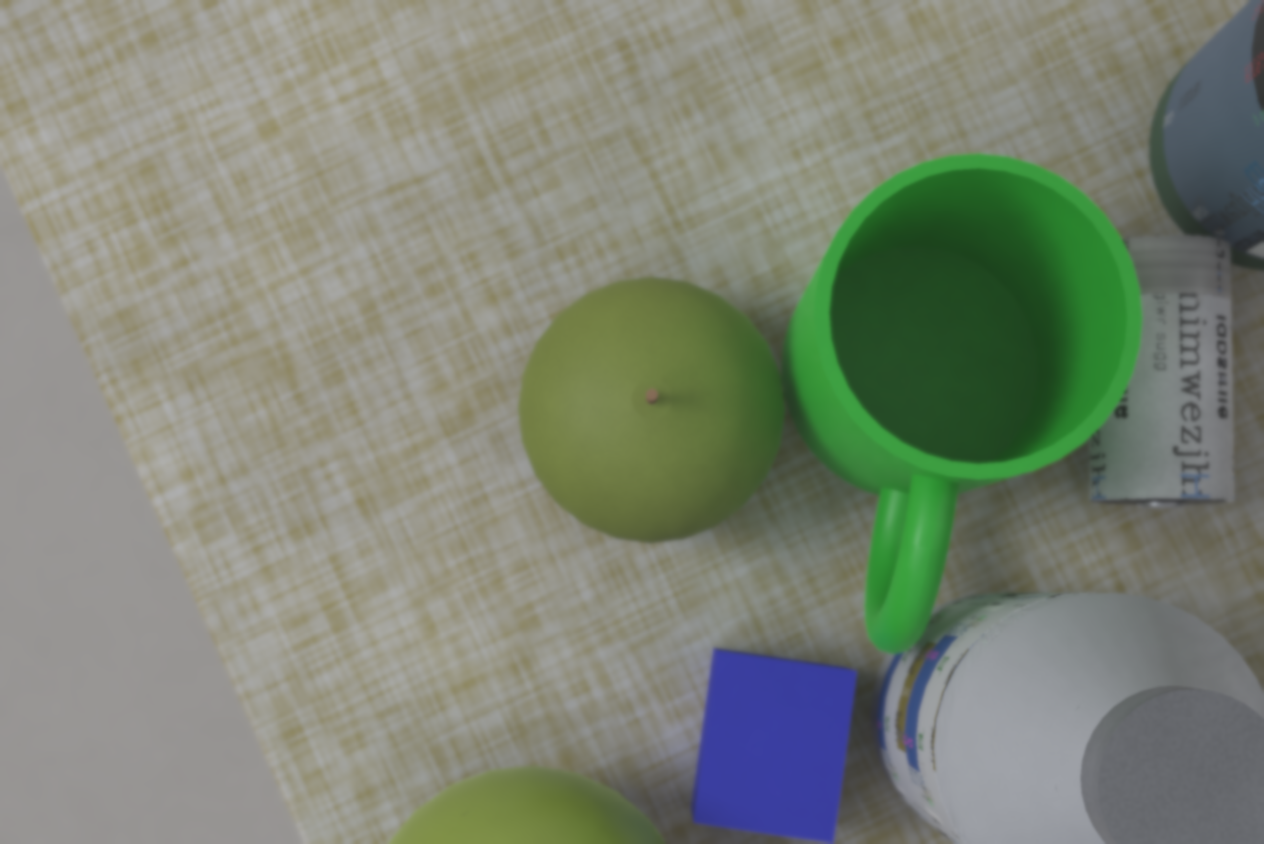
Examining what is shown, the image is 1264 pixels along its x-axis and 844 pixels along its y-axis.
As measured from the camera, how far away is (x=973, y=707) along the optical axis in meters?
0.371

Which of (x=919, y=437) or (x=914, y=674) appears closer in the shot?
(x=914, y=674)

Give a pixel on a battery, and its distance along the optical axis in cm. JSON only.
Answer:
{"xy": [1173, 383], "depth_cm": 47.5}

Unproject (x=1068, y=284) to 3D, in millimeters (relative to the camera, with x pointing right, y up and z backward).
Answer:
(95, 30, -454)

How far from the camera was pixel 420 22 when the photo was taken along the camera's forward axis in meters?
0.517

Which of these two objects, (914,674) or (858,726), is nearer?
(914,674)

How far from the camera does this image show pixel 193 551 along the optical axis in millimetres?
506

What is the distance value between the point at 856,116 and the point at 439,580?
0.154m

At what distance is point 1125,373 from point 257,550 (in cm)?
21.6

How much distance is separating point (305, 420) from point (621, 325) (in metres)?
0.095

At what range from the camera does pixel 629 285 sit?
0.470 m

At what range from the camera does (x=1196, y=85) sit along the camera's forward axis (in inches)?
18.54

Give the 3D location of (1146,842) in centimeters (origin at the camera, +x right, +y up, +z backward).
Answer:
(7.9, -6.4, -31.8)

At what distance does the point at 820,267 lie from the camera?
0.419m

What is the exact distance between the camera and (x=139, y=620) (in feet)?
3.697

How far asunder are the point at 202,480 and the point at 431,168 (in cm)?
9.5

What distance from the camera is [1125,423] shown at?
1.572ft

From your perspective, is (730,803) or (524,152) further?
(524,152)
